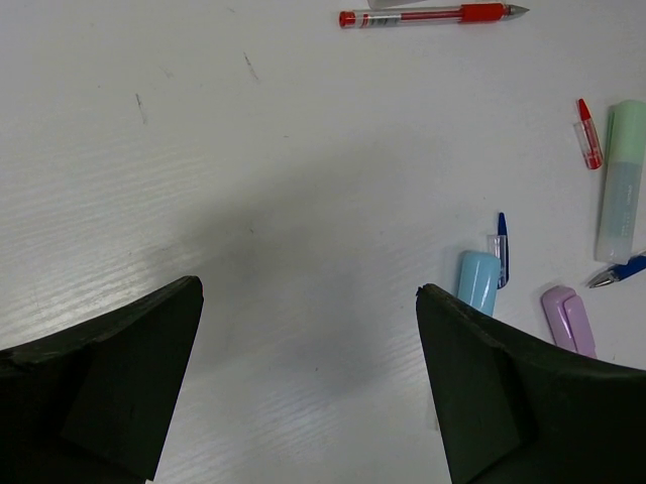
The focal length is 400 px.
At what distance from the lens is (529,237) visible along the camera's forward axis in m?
0.273

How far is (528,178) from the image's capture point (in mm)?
273

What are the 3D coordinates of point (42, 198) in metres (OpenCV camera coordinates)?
(-0.141, -0.024, 0.198)

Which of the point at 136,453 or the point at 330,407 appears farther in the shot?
the point at 330,407

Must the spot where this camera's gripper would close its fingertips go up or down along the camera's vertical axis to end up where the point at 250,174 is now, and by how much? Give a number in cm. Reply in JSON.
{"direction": "up", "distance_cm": 5.7}

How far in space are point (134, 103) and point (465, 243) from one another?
0.214 meters

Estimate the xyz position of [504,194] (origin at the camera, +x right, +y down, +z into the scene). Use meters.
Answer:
(0.123, -0.035, 0.268)

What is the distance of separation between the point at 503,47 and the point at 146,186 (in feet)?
0.817

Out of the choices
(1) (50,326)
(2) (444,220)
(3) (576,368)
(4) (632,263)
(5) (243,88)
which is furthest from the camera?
(4) (632,263)

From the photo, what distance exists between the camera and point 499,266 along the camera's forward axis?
248 mm

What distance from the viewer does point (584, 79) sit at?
28.8 cm

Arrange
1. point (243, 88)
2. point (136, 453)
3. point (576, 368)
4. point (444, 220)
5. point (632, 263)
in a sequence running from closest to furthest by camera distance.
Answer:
point (576, 368) → point (136, 453) → point (243, 88) → point (444, 220) → point (632, 263)

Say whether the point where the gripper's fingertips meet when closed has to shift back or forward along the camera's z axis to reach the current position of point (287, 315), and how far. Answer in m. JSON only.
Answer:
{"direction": "forward", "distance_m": 0.079}

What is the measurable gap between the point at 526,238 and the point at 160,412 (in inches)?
9.86

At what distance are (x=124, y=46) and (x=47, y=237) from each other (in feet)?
0.353

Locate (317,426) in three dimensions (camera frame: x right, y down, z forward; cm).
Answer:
(-0.3, 10.6, 23.3)

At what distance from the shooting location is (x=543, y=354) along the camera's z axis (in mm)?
79

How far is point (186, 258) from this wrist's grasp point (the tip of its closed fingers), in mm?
95

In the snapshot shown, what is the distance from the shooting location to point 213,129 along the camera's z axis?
22.0 cm

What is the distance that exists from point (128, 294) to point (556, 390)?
0.663 ft

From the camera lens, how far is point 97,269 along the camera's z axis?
0.204 meters

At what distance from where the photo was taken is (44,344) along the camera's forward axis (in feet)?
0.278

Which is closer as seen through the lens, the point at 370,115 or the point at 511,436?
the point at 511,436

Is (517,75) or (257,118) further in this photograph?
(517,75)

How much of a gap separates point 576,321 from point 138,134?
29.5 centimetres

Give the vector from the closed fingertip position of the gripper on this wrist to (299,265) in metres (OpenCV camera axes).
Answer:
(-0.008, -0.005, 0.082)

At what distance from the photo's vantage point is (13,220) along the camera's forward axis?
195mm
